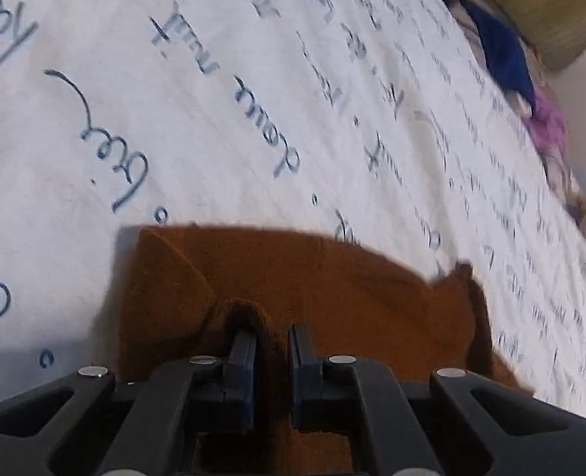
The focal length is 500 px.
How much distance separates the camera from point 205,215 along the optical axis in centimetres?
18.2

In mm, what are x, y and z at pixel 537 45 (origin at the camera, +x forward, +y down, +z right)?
(1676, -731, 959)

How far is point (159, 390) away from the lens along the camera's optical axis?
0.09 meters

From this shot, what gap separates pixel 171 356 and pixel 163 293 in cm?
1.9

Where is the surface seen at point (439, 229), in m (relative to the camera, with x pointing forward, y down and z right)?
(0.325, -0.005, 0.098)

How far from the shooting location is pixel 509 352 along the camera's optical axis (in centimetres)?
37.6

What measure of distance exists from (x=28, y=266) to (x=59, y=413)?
0.07 meters

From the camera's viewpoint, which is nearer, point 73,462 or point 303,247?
point 73,462

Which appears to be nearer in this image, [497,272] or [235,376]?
[235,376]

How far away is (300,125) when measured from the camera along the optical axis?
0.786 feet

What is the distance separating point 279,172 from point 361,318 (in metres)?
0.08

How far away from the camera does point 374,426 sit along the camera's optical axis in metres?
0.08

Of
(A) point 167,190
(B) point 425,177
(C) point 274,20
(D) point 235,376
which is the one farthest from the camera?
(B) point 425,177

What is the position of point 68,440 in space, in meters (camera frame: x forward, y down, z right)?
(0.067, 0.032, -0.034)

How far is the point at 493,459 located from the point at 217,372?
0.06m

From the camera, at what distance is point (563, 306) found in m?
0.53

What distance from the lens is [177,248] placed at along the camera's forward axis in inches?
6.47

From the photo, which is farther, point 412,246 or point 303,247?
point 412,246

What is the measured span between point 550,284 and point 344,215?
375 mm

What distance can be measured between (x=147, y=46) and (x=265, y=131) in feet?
0.21

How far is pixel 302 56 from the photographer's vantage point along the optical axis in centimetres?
25.6

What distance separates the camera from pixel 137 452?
0.215 ft

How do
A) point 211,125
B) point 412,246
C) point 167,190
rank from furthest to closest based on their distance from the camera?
point 412,246 > point 211,125 > point 167,190
